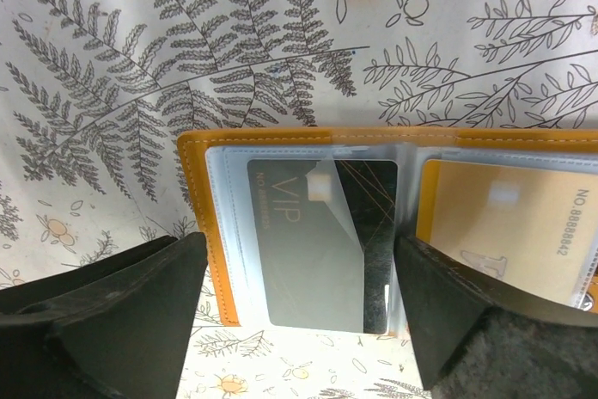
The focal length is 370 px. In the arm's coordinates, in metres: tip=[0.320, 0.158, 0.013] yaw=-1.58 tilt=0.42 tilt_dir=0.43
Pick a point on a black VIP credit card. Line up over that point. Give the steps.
Black VIP credit card: at (321, 200)
Where the gripper would land: (299, 242)
Error right in the picture ≈ 0.010 m
Error up in the picture ≈ 0.022 m
Picture right, in the arm's axes = (cos(yaw), sin(yaw)) = (cos(-1.58), sin(-1.58)) = (-0.009, -1.000)
Picture up, in the arm's axes = (-sin(yaw), cos(yaw)) = (1.000, -0.009)
Move = error right · picture right + error up · picture up = 0.010 · (-0.009, -1.000) + 0.022 · (1.000, -0.009) = (0.022, -0.010) m
Target = tip + move = (0.320, 0.158) + (0.022, -0.010) = (0.342, 0.148) m
Length of the move = √(0.022² + (-0.010)²) = 0.024 m
Already lined up (within 0.02 m)? 0.024 ≥ 0.02, so no
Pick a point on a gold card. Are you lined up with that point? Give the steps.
Gold card: at (511, 218)
Where the gripper would land: (299, 242)
Error right in the picture ≈ 0.073 m
Error up in the picture ≈ 0.023 m
Picture right, in the arm's axes = (cos(yaw), sin(yaw)) = (cos(-1.58), sin(-1.58)) = (-0.009, -1.000)
Picture up, in the arm's axes = (-sin(yaw), cos(yaw)) = (1.000, -0.009)
Move = error right · picture right + error up · picture up = 0.073 · (-0.009, -1.000) + 0.023 · (1.000, -0.009) = (0.022, -0.073) m
Target = tip + move = (0.320, 0.158) + (0.022, -0.073) = (0.342, 0.085) m
Length of the move = √(0.022² + (-0.073)²) = 0.076 m
Lined up (within 0.02 m)? 0.076 ≥ 0.02, so no
